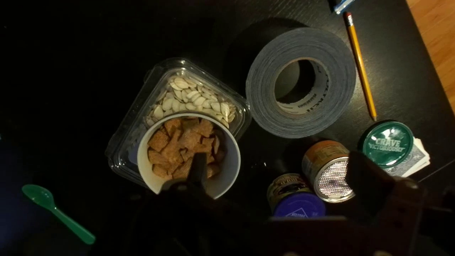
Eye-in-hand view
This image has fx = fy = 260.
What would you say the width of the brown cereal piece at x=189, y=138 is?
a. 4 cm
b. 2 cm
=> b
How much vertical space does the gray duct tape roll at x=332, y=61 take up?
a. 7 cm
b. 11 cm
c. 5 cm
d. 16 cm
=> c
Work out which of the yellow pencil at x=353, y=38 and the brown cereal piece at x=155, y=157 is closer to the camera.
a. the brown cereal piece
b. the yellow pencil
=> a
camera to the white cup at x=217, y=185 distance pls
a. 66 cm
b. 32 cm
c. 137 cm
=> b
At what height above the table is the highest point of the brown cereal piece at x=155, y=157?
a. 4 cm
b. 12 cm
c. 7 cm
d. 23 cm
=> b
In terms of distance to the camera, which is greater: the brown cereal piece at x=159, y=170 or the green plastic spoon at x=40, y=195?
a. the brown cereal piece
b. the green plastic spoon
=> b
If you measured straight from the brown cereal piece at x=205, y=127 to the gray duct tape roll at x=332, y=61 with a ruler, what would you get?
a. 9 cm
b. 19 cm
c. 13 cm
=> b
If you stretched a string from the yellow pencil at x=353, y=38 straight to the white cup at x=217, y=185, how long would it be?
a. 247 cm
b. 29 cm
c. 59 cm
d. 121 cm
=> b
